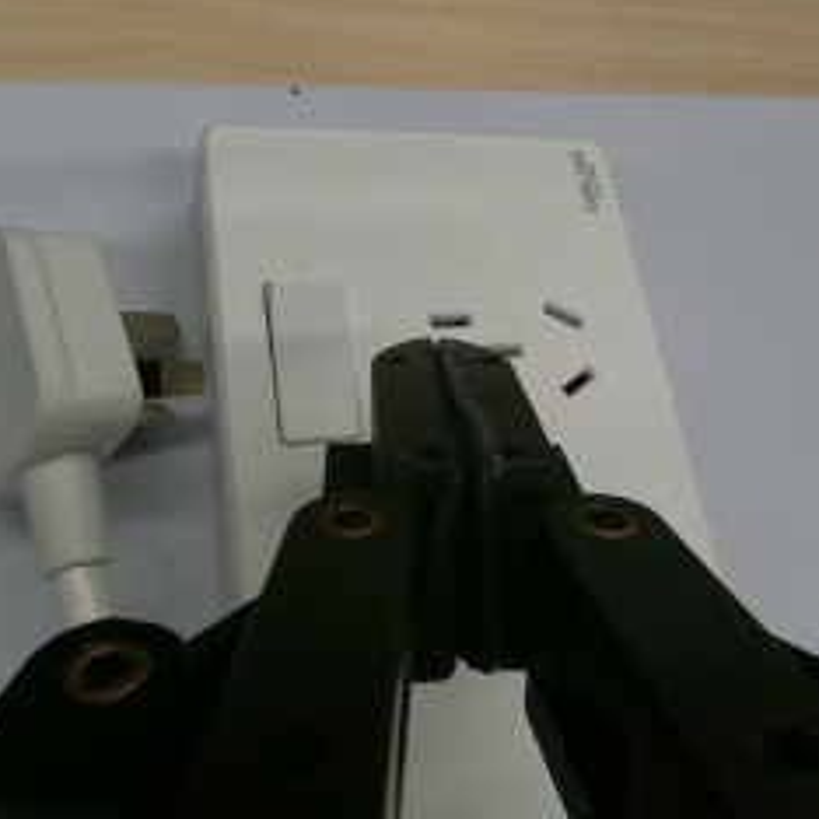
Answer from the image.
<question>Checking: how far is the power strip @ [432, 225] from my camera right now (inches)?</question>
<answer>5.8</answer>
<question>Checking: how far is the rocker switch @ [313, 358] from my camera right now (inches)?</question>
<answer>5.2</answer>
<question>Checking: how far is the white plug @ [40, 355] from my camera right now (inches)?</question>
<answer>4.2</answer>
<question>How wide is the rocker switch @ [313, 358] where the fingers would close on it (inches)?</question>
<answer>0.6</answer>
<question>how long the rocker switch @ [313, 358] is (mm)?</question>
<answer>29</answer>
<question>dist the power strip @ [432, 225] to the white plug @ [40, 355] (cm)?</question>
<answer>7.6</answer>
